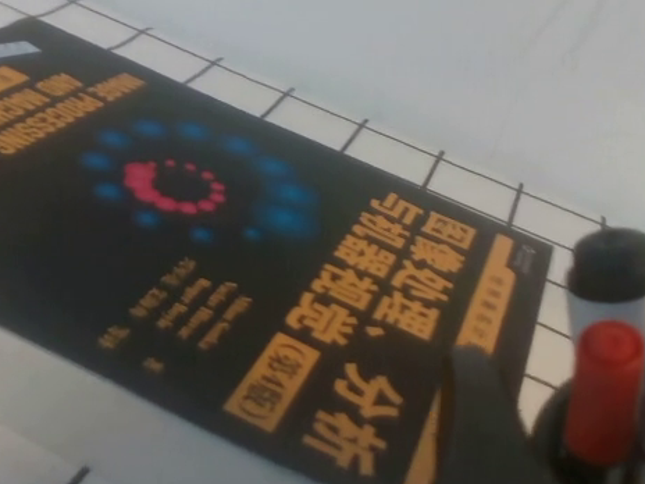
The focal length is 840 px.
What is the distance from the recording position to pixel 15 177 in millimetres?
282

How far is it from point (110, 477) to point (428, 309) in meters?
0.119

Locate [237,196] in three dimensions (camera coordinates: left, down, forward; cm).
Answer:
(3.2, -1.7, 31.4)

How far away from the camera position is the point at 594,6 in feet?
1.415

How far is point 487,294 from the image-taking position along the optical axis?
0.308 metres

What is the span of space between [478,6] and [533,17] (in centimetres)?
2.9

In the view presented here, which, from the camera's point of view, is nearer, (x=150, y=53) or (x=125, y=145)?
(x=125, y=145)

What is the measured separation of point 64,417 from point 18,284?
0.041 meters

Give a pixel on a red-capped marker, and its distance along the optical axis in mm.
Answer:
(602,395), 128 mm

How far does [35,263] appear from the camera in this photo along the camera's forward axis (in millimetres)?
248

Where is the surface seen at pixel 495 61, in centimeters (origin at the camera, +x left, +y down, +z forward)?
(-9.3, -9.8, 45.9)

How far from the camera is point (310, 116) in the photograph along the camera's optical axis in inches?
18.50

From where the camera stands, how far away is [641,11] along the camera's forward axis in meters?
0.426

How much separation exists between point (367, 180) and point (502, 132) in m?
0.149

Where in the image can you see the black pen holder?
[551, 427]

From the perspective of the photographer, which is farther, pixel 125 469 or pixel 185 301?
pixel 185 301

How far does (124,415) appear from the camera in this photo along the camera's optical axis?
22.1 cm

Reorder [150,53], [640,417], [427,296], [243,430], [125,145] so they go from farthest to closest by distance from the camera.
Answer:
[150,53] > [125,145] > [427,296] > [243,430] > [640,417]

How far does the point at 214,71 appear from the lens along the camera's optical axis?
48.1 cm
